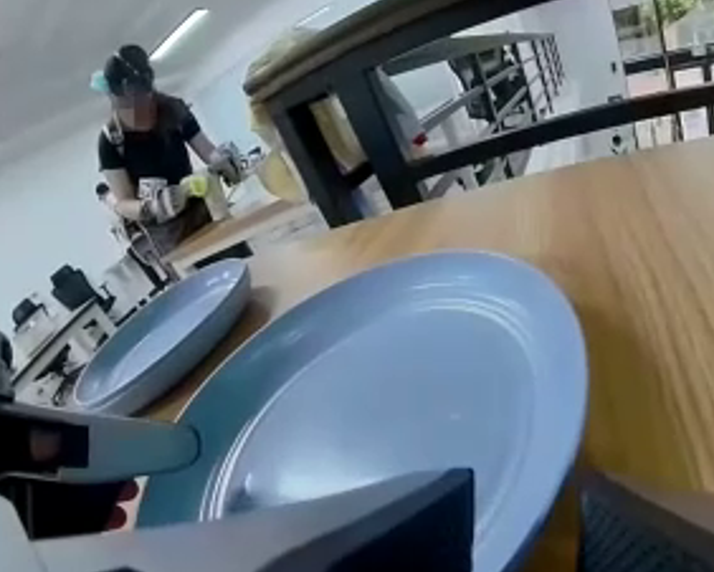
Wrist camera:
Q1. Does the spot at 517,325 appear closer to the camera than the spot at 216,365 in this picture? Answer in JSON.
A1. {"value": true}

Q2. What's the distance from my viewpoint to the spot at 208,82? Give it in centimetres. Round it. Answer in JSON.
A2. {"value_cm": 556}

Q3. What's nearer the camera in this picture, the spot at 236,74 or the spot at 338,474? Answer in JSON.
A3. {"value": "spot at 338,474"}

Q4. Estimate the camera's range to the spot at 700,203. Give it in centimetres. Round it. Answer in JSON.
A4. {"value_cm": 19}

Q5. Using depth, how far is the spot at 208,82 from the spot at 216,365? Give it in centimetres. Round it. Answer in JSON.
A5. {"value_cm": 635}

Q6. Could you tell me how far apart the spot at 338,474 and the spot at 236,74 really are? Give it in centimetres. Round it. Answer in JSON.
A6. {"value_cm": 624}

